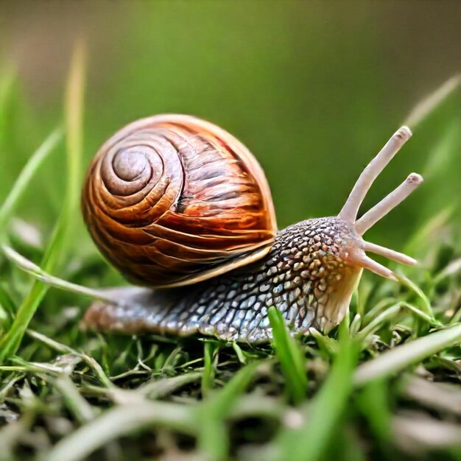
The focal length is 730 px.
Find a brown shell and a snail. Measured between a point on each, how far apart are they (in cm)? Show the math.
Brown shell: at (177, 201), depth ~ 11.9 cm
Snail: at (220, 235), depth ~ 12.0 cm
Offset in the image plane ~ 0.9 cm
Depth offset = 12.0 - 11.9 = 0.1 cm
Total distance = sqrt(offset in the image plane**2 + depth offset**2) = sqrt(0.9**2 + 0.1**2) = 0.9 cm
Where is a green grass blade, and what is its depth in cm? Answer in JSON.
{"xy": [289, 357], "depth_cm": 9.5}
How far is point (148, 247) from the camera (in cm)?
12.2
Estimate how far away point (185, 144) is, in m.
0.122
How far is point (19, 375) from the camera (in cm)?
10.7
